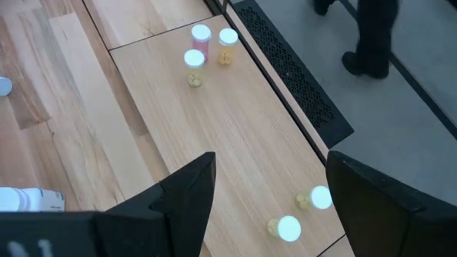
If the white bottle at (33, 199) were pushed straight away from the pink-pill bottle at (201, 31), which way would it move from the camera's view, left or right? -> left
If this photo were flipped horizontally, which side of the pink-pill bottle at (201, 31) would the white bottle at (33, 199) appear on, left or right? -> right
Which of the white bottle at (33, 199) or the pink-pill bottle at (201, 31) survives longer if the picture is cropped upward from its bottom? -> the pink-pill bottle
